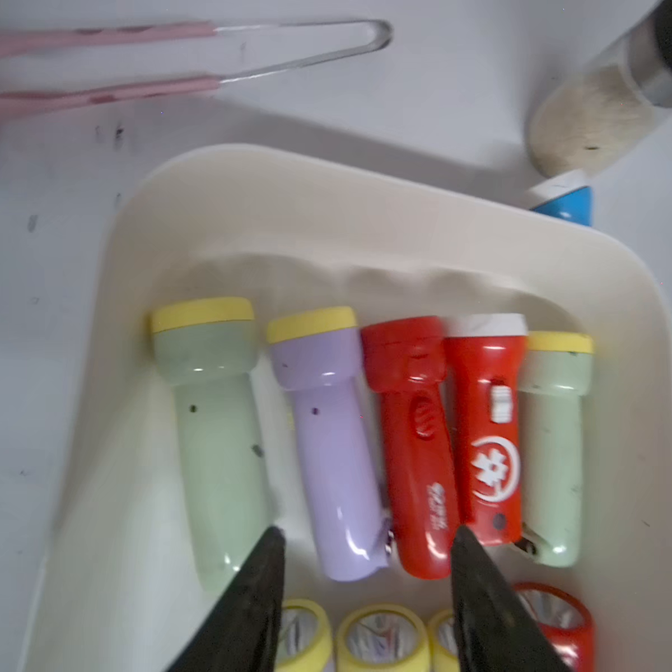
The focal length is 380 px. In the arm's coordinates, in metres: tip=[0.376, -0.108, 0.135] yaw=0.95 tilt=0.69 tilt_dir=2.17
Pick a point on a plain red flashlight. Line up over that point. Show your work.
Plain red flashlight: at (411, 448)
Going straight down, the gripper lands at: (315, 477)
Offset right in the picture ≈ 0.046 m
Offset up in the picture ≈ 0.011 m
Picture right, in the arm's axes = (cos(yaw), sin(yaw)) = (cos(0.95), sin(0.95)) = (0.582, 0.813)
Picture up, in the arm's axes = (-sin(yaw), cos(yaw)) = (-0.813, 0.582)
Move = offset right × picture right + offset up × picture up = 0.046 × (0.582, 0.813) + 0.011 × (-0.813, 0.582) = (0.018, 0.044) m
Goal = tip + move = (0.376, -0.108) + (0.018, 0.044) = (0.394, -0.064) m
Length of the move = √(0.018² + 0.044²) = 0.048 m
Already lined up (within 0.02 m)? 0.048 ≥ 0.02, so no
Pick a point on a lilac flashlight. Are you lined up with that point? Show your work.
Lilac flashlight: at (335, 454)
Going straight down, the gripper lands at: (315, 477)
Offset right in the picture ≈ 0.009 m
Offset up in the picture ≈ 0.010 m
Picture right, in the arm's axes = (cos(yaw), sin(yaw)) = (cos(0.95), sin(0.95)) = (0.582, 0.813)
Picture up, in the arm's axes = (-sin(yaw), cos(yaw)) = (-0.813, 0.582)
Move = offset right × picture right + offset up × picture up = 0.009 × (0.582, 0.813) + 0.010 × (-0.813, 0.582) = (-0.003, 0.013) m
Goal = tip + move = (0.376, -0.108) + (-0.003, 0.013) = (0.373, -0.095) m
Length of the move = √((-0.003)² + 0.013²) = 0.013 m
Lined up (within 0.02 m)? 0.013 < 0.02, so yes
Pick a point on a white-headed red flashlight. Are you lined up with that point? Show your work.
White-headed red flashlight: at (486, 443)
Going straight down, the gripper lands at: (315, 477)
Offset right in the picture ≈ 0.090 m
Offset up in the picture ≈ 0.012 m
Picture right, in the arm's axes = (cos(yaw), sin(yaw)) = (cos(0.95), sin(0.95)) = (0.582, 0.813)
Picture up, in the arm's axes = (-sin(yaw), cos(yaw)) = (-0.813, 0.582)
Move = offset right × picture right + offset up × picture up = 0.090 × (0.582, 0.813) + 0.012 × (-0.813, 0.582) = (0.043, 0.080) m
Goal = tip + move = (0.376, -0.108) + (0.043, 0.080) = (0.419, -0.028) m
Length of the move = √(0.043² + 0.080²) = 0.091 m
Lined up (within 0.02 m)? 0.091 ≥ 0.02, so no
